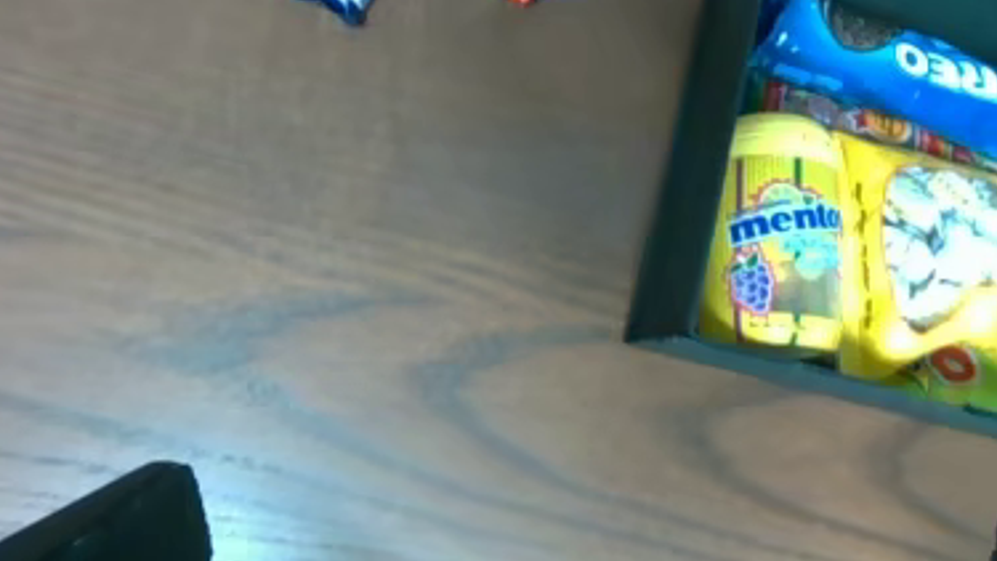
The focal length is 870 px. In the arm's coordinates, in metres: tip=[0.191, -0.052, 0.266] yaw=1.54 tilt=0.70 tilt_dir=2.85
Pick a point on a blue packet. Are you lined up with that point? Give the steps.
Blue packet: pixel (838, 54)
Going straight down, the gripper lands at: (449, 422)
Gap right in the image ≈ 0.159 m
Gap up in the image ≈ 0.159 m
Image right, in the arm's axes = (cos(yaw), sin(yaw)) = (cos(1.54), sin(1.54)) = (0.031, 1.000)
Image up, in the arm's axes = (-sin(yaw), cos(yaw)) = (-1.000, 0.031)
Move = gap right × image right + gap up × image up = 0.159 × (0.031, 1.000) + 0.159 × (-1.000, 0.031) = (-0.154, 0.164) m
New position = tip + move = (0.191, -0.052) + (-0.154, 0.164) = (0.037, 0.112) m
Length of the move = √((-0.154)² + 0.164²) = 0.225 m
Lined up (within 0.02 m)? 0.225 ≥ 0.02, so no
